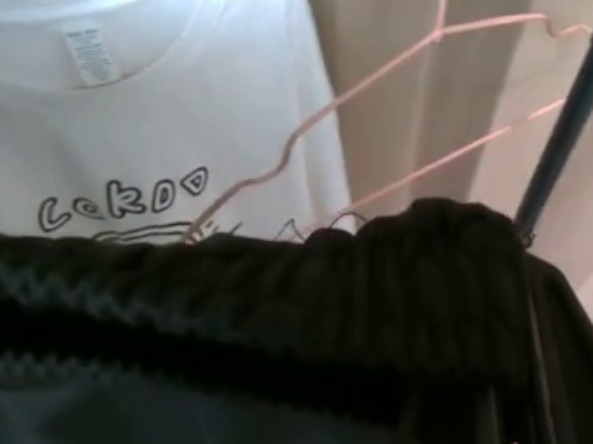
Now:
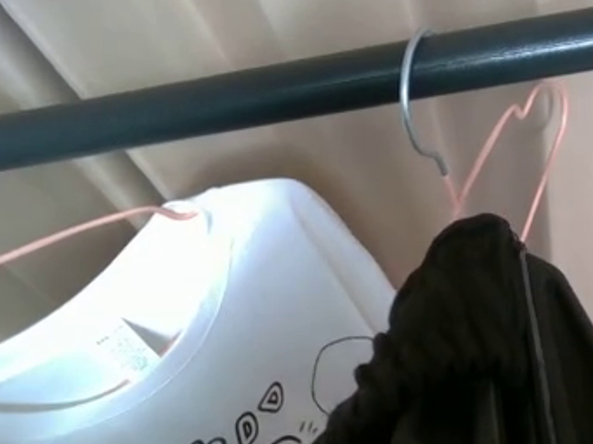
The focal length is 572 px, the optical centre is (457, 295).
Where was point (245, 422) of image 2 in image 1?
[164, 188]
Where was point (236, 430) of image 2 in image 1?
[154, 191]
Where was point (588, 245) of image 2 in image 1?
[511, 176]
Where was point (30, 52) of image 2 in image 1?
out of view
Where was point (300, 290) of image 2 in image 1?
[262, 88]
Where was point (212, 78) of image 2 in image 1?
out of view
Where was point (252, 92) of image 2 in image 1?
out of view
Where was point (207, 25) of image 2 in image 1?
out of view
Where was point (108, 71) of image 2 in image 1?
out of view
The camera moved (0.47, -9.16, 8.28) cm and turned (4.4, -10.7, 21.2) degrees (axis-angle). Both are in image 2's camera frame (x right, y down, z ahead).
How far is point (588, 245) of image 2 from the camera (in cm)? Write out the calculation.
In image 1: (511, 176)
Lens distortion: small
With the camera's turn undone = (511, 176) rotated by (-4.4, 10.7, -21.2) degrees = (578, 186)
Shift in y = 186 - 245 = -59 px
Pixels from centre = 186 - 295 = -109 px
Depth = (focal length · move down - pixels from centre · move ahead) / shift = (572 · (-9.16) - (-109) · 8.28) / (-59) = (-5239.52 - (-902.52)) / (-59) = -4337 / (-59) = 73.5 cm
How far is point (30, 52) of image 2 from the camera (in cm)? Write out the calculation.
In image 1: out of view, so can't triangulate
Estimated depth ≈ 44.2 cm
